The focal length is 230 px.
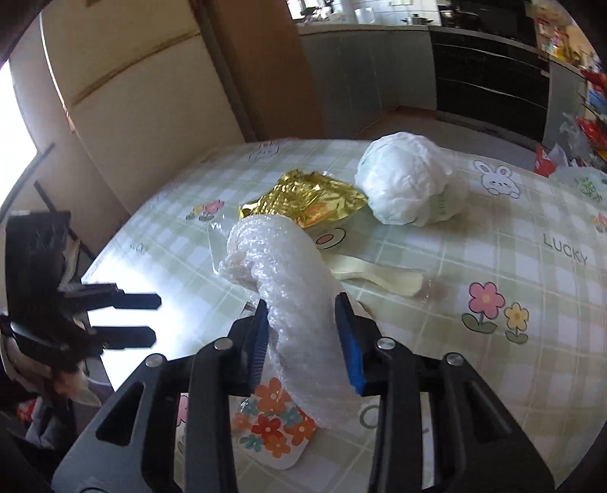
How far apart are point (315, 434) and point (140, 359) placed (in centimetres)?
22.5

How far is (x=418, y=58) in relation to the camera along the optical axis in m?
1.147

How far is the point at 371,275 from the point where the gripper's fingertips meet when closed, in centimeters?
9.7

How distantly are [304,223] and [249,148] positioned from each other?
391 mm

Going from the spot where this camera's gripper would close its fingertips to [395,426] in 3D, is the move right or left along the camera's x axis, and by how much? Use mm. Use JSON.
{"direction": "right", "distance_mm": 22}

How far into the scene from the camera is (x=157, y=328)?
238mm

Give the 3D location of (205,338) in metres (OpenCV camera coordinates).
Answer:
(-0.104, 0.100, 0.216)

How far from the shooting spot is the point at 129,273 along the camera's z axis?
334 mm

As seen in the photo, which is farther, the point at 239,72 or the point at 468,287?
the point at 239,72

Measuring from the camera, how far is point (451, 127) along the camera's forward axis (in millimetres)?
1316

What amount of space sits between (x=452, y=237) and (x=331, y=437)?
0.225 m

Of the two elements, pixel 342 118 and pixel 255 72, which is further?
pixel 342 118

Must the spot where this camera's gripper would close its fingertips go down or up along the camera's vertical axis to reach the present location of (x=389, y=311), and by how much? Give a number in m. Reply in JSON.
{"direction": "down", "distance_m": 0.023}

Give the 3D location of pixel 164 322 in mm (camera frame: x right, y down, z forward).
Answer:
(-173, 98, 242)

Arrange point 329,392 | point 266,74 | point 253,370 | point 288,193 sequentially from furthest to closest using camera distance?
point 266,74, point 288,193, point 329,392, point 253,370

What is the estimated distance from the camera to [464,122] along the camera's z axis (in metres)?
1.280

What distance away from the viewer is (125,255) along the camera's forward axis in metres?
0.379

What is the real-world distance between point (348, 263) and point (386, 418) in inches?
6.99

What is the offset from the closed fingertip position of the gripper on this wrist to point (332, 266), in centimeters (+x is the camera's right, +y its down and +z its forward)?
(2.7, -1.4, 9.8)

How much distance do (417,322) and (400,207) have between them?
0.104 meters

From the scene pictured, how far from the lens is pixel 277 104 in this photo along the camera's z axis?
730mm

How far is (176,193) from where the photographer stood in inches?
18.97

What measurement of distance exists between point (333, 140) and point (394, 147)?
269 millimetres

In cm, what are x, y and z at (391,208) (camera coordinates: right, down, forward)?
(8.1, -3.3, 20.5)

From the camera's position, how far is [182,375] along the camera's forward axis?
6.4 centimetres

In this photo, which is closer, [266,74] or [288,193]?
[288,193]

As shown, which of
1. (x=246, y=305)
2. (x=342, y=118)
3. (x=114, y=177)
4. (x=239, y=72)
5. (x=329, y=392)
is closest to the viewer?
(x=329, y=392)
